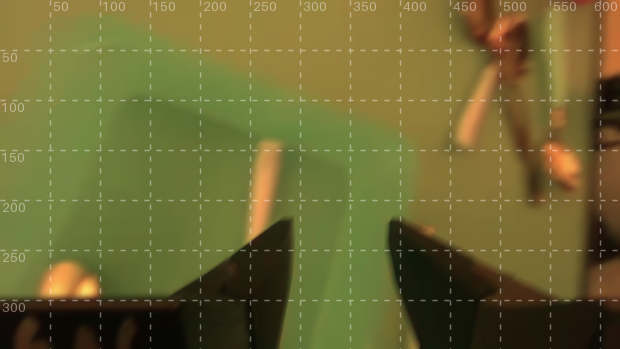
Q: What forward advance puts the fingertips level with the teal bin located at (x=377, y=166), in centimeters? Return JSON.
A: {"result_cm": 13.7}
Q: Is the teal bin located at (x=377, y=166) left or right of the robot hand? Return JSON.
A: {"result": "right"}
